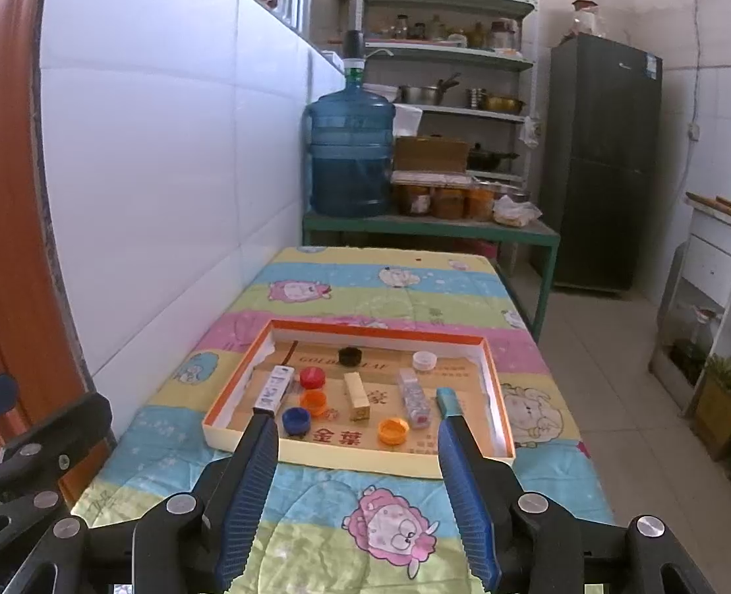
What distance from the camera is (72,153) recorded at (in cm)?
28.7

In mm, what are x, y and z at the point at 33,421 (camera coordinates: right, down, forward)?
(-292, 105, 256)

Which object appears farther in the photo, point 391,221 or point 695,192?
point 695,192

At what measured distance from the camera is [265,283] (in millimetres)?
769

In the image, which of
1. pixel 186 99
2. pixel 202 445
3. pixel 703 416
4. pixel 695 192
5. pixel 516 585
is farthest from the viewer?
pixel 695 192

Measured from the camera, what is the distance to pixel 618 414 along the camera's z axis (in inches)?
46.98

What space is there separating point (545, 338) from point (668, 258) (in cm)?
107.2

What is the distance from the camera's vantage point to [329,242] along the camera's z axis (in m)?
1.342

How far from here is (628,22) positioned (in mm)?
1882

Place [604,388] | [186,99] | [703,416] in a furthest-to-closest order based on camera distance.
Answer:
[604,388], [703,416], [186,99]

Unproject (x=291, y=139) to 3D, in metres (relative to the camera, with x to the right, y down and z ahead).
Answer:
(-0.199, -0.428, 1.031)

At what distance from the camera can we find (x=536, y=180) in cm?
222.7

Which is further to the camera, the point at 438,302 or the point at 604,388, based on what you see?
the point at 604,388

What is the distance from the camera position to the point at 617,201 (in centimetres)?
192.3

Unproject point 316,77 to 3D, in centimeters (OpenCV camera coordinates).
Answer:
(-16.2, -74.7, 123.2)

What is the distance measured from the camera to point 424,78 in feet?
7.272

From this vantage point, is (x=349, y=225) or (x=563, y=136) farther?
(x=563, y=136)

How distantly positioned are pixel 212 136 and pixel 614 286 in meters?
2.335

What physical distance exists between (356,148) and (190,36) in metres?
0.780

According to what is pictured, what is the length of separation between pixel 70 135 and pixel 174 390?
0.316 metres

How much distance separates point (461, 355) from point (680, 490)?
999 millimetres

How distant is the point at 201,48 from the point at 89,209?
12.86 inches

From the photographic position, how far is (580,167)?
6.161 ft
